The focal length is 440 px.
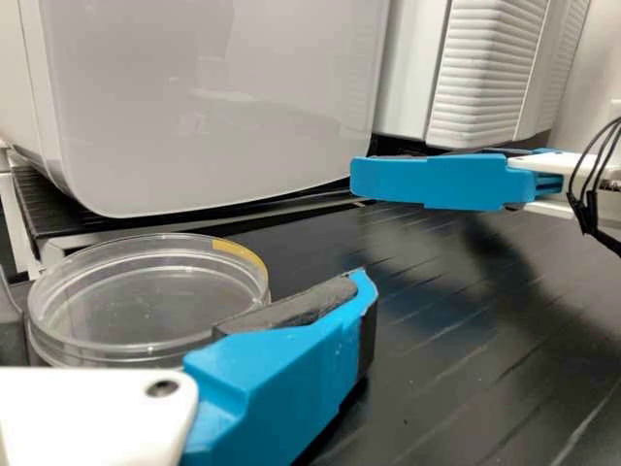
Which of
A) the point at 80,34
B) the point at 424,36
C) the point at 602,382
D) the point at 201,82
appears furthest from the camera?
the point at 424,36

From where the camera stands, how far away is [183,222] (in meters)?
0.324

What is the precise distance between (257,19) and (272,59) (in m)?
0.029

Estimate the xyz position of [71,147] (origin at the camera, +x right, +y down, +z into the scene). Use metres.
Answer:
(-0.135, -0.048, 0.252)

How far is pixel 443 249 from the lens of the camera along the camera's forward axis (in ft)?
0.957

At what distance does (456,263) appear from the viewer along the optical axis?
27.4cm

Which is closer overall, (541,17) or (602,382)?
(602,382)

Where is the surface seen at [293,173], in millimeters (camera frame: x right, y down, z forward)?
(-12, -51, 381)

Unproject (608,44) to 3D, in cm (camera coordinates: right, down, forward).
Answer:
(41.9, -26.0, 60.5)

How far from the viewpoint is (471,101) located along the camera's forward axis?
1.350ft

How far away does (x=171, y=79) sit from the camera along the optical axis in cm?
27.8

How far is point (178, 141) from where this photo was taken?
297 mm

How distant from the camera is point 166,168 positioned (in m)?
0.298

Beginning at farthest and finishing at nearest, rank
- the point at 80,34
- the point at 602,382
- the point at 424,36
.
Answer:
the point at 424,36
the point at 80,34
the point at 602,382

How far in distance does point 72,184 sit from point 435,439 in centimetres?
23.5

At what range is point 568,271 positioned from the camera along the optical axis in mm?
277

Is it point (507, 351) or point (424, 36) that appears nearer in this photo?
point (507, 351)

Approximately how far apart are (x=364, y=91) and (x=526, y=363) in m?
0.288

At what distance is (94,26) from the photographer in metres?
0.238

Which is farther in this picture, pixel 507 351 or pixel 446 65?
pixel 446 65

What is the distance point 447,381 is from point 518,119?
1.383ft

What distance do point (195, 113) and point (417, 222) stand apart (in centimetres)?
17.9

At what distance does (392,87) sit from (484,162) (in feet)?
0.665
